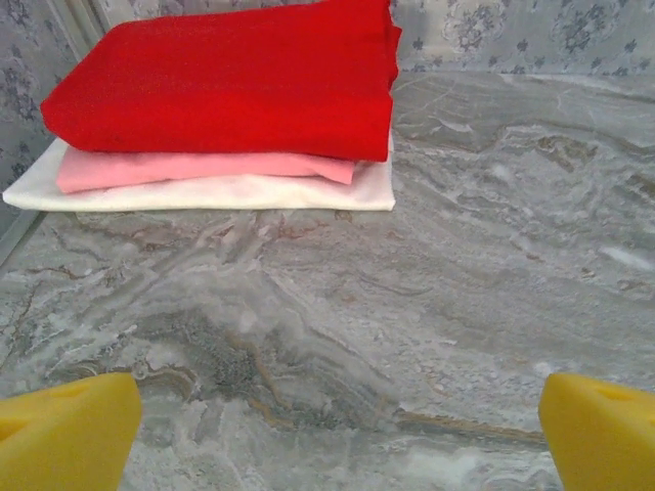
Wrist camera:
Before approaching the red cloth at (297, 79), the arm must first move 3 cm to the left and 6 cm up.
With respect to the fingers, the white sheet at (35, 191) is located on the left.
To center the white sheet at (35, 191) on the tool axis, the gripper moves 23 cm to the left and 2 cm down.
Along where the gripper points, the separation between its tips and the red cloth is 25 cm.
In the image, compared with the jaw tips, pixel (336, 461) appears lower.
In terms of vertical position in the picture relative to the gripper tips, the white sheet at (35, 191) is further up.
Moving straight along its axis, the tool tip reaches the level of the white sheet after 22 cm.
